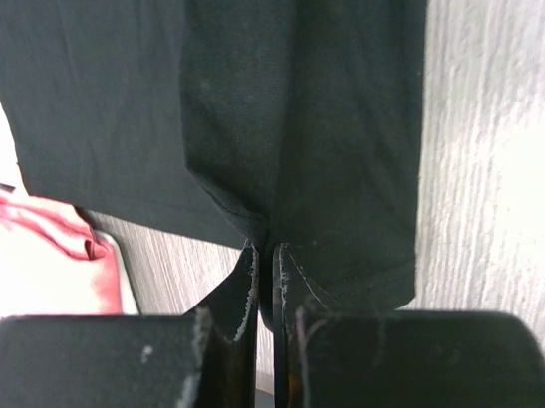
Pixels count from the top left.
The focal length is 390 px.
Query: Compute the depth of the spot at (392, 214) in camera coordinates. Measure in mm. Return JSON.
Result: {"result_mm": 218}
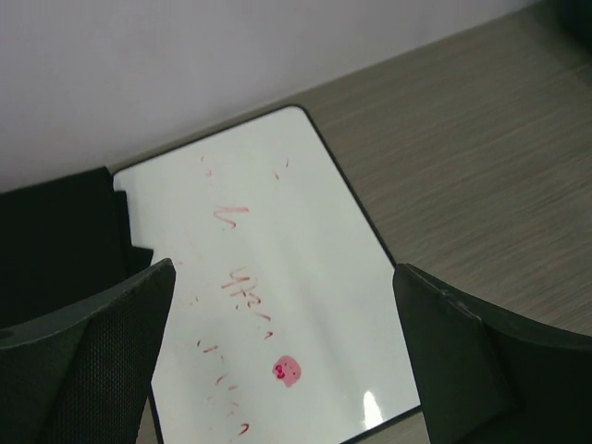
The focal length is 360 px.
Query: Compute the depth of the spot at (433, 185) in camera coordinates. Measure in mm. Return JSON.
Result: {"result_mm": 451}
